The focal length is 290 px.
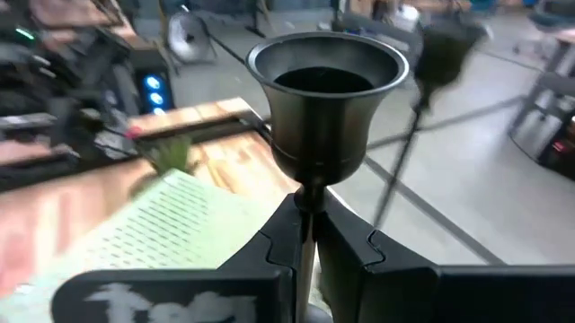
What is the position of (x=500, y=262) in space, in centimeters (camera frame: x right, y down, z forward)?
(109.6, 52.6, 148.1)

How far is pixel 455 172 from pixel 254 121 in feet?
6.02

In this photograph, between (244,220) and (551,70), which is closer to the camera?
(244,220)

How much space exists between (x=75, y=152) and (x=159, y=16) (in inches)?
156.42

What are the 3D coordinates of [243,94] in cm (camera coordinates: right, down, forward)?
(-41.1, -61.9, 279.3)

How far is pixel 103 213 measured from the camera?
50.2cm

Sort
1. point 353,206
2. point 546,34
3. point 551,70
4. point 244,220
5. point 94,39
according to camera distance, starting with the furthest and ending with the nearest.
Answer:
point 546,34 → point 551,70 → point 353,206 → point 94,39 → point 244,220

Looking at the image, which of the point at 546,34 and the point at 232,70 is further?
the point at 546,34

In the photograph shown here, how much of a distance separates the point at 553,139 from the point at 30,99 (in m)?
2.86

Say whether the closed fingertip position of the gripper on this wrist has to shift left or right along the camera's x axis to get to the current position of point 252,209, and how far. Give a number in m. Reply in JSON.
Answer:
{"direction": "left", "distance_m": 0.051}

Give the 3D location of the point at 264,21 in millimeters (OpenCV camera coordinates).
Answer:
(-350, -2226, 4722)

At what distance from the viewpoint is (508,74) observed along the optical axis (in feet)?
12.21

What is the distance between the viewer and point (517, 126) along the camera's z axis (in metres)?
2.51

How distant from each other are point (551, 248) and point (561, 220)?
0.30 meters

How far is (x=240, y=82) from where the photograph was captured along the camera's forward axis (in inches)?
118.96

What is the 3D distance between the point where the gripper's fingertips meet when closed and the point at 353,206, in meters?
1.70

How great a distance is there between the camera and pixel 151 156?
467 mm

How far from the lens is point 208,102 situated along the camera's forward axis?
2.61m

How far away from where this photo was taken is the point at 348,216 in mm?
84

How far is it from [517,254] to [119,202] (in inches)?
73.49

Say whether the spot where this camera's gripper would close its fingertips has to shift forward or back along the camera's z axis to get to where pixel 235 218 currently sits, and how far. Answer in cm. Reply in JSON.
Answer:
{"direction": "forward", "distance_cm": 22.9}

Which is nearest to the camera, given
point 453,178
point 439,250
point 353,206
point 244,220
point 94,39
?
point 244,220

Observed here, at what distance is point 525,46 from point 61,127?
19.914 ft

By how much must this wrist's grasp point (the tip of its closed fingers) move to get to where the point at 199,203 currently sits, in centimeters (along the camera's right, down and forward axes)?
(-11.6, 3.4, 24.4)

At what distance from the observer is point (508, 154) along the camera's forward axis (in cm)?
226.3

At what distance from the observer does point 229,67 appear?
332.6 centimetres

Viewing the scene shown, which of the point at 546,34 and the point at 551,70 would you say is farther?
the point at 546,34
